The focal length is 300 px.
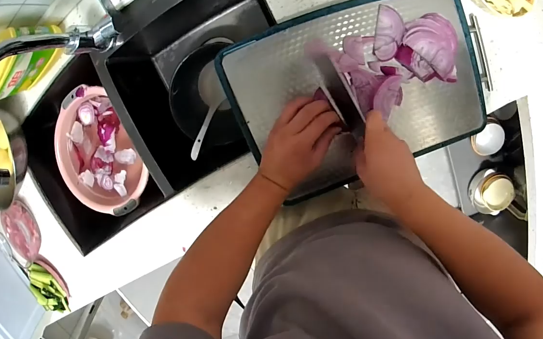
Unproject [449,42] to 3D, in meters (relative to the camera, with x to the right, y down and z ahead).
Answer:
(0.268, -0.214, 0.381)

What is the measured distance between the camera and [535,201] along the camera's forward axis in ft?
1.719

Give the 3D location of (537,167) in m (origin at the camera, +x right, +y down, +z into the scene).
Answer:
(0.607, -0.020, 0.485)

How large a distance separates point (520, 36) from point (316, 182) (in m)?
0.504

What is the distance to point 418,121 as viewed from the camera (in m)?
1.330

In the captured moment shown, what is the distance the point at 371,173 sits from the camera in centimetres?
37.1

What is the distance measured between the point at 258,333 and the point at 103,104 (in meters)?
0.611

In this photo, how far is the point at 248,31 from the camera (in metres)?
0.648

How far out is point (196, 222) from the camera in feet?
1.852

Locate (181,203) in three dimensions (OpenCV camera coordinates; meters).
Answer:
(-0.178, 0.061, 0.559)

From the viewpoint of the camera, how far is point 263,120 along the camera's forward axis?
474 millimetres

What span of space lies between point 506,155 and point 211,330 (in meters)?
1.392

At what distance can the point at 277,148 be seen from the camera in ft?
1.353

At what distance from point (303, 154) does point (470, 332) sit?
30.2 cm

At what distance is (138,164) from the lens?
26.36 inches

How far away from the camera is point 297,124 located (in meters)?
0.398
